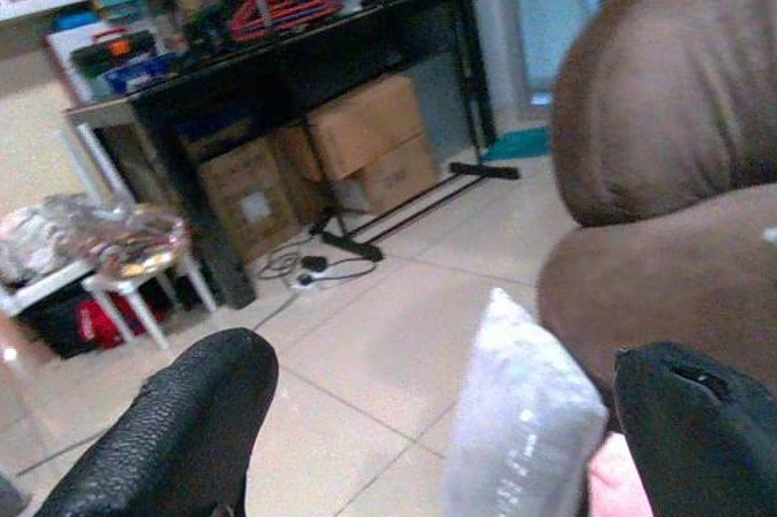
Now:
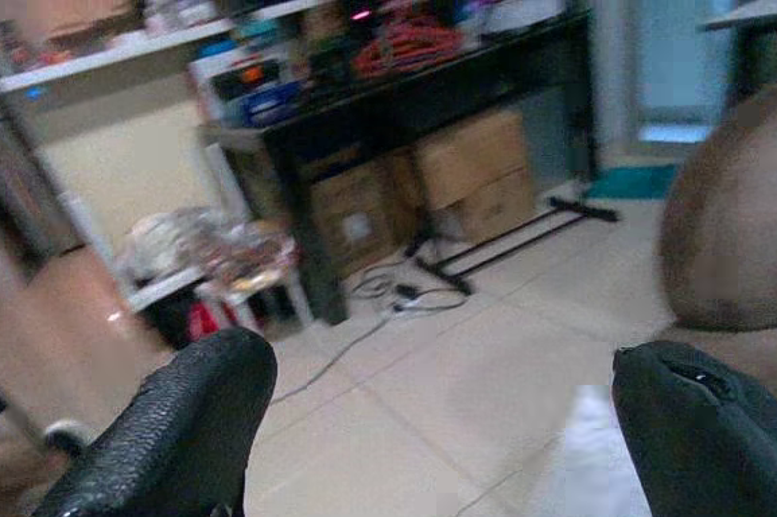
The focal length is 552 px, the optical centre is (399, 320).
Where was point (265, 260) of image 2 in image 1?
[155, 242]
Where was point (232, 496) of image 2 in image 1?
on the gripper
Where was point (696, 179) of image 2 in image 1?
[579, 69]
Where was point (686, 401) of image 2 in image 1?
on the gripper
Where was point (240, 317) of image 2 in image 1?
[135, 307]
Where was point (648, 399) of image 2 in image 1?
on the gripper
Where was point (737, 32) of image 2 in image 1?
out of view
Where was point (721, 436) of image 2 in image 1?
on the gripper
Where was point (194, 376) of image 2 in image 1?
on the gripper
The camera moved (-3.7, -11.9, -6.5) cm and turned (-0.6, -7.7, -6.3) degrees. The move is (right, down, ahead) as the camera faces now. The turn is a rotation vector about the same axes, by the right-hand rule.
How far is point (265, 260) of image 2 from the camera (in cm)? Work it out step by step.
Same point in image 1: (155, 242)
Lens distortion: small
Corrected for the turn = (155, 242) rotated by (0.6, 7.7, 6.3) degrees = (248, 219)
Parallax in y = 219 - 260 = -41 px
Pixels from centre = 219 - 320 = -101 px
Depth = (focal length × move down - pixels from centre × move ahead) / parallax = (552 × (-11.9) - (-101) × (-6.5)) / (-41) = (-6568.8 - 656.5) / (-41) = -7225.3 / (-41) = 176.2 cm
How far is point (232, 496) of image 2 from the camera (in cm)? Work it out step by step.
Same point in image 1: it moves with the camera, so can't triangulate
Depth ≈ 8.2 cm
